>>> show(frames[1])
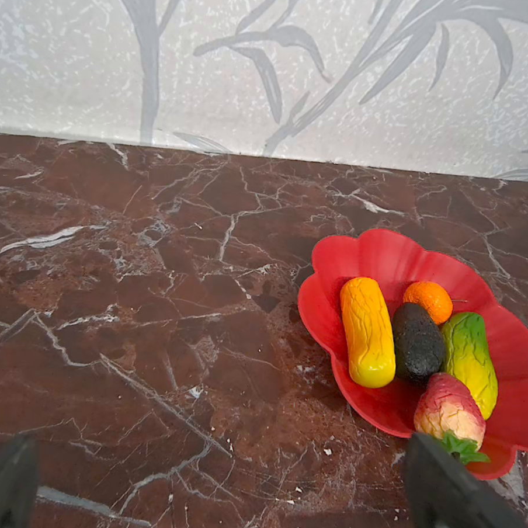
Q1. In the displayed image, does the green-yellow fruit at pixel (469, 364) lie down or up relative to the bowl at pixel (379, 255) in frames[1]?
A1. Down.

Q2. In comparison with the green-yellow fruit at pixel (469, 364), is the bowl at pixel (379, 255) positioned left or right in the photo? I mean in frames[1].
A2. Left.

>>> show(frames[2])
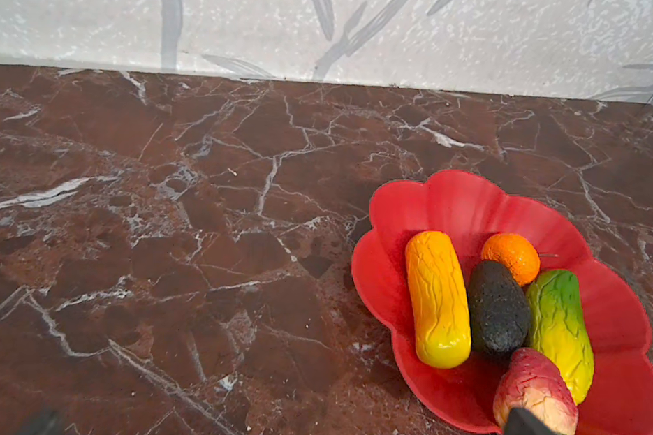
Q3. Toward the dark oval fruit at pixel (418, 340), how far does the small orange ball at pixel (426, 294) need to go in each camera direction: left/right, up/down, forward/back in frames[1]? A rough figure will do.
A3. Left by 0.04 m, down by 0.03 m, back by 0.05 m.

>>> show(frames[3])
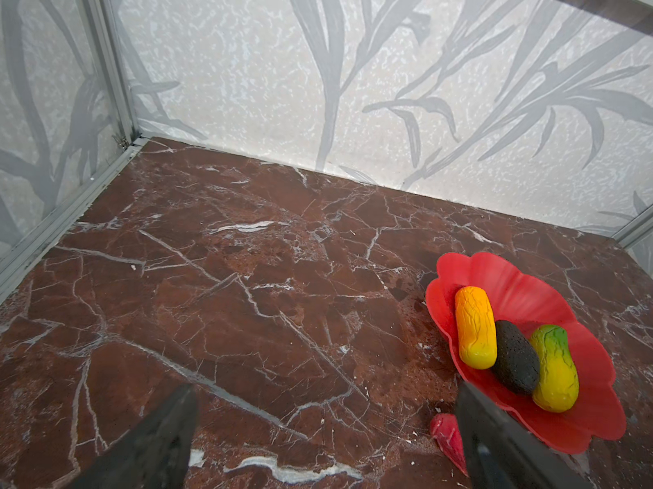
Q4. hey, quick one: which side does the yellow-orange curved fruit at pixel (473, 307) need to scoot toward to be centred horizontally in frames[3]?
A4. Left.

